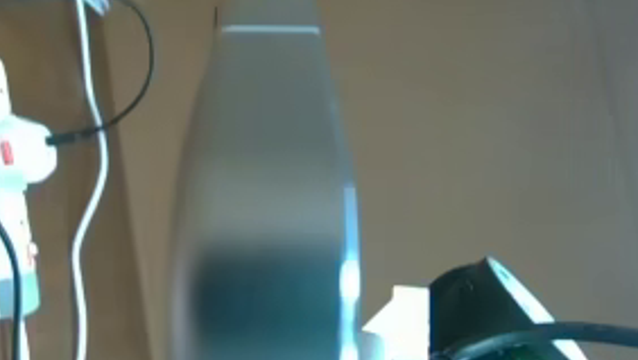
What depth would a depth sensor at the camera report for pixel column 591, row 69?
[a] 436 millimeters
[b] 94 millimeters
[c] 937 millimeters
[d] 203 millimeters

[c]

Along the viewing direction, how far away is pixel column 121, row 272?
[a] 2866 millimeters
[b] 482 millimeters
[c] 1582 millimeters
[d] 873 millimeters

[d]

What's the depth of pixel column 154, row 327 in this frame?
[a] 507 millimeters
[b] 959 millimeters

[b]

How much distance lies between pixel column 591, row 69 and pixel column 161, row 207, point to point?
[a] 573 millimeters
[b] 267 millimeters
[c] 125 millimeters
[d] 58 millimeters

[a]

